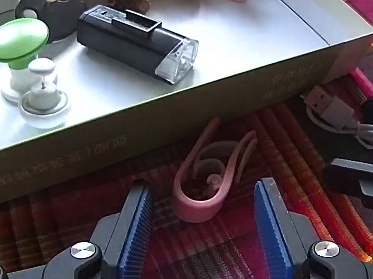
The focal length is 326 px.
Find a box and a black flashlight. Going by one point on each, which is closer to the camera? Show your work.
Box: pixel (107, 158), depth ~ 13.2 cm
Black flashlight: pixel (135, 41), depth ~ 16.3 cm
Compare the depths: 13.2 < 16.3
Closer: box
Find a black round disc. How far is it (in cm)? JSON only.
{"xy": [50, 7], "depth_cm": 17.3}
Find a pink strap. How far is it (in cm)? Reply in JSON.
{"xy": [212, 176], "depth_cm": 12.9}
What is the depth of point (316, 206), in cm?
14.1
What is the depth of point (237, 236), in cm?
12.8
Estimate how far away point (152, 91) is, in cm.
16.8
